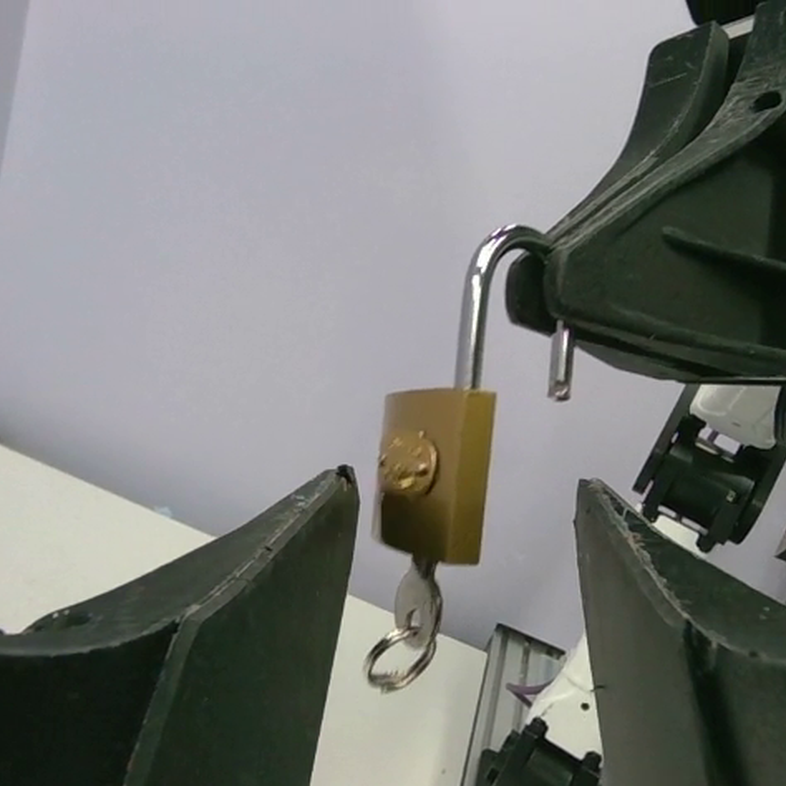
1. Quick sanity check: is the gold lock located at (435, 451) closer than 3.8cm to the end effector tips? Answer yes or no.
yes
